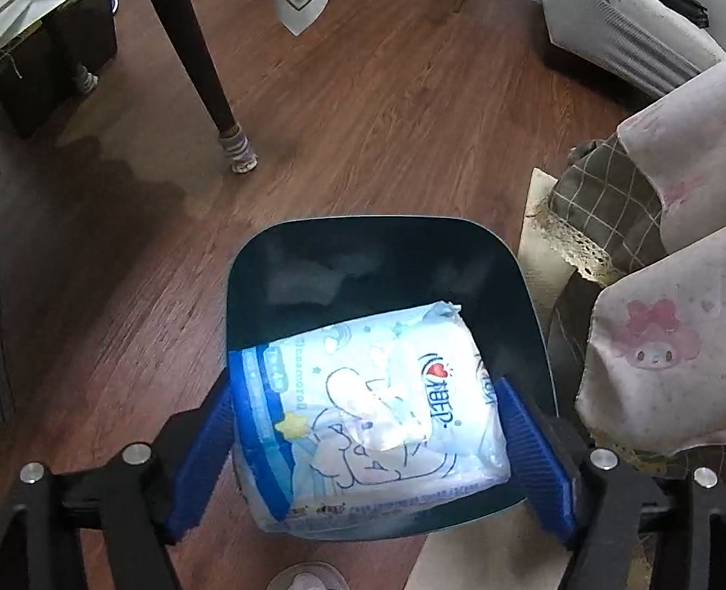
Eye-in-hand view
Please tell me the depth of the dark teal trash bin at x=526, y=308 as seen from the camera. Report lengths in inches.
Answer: The depth is 11.3 inches.
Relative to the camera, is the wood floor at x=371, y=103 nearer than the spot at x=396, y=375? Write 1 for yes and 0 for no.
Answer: 0
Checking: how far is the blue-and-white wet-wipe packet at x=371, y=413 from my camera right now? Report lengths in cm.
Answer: Around 10.1 centimetres.
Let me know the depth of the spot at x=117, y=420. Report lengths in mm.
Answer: 457 millimetres from the camera.
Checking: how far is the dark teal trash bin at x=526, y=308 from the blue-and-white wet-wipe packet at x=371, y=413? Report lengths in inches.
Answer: Around 8.8 inches.
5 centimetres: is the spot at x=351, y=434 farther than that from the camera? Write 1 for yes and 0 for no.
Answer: 1
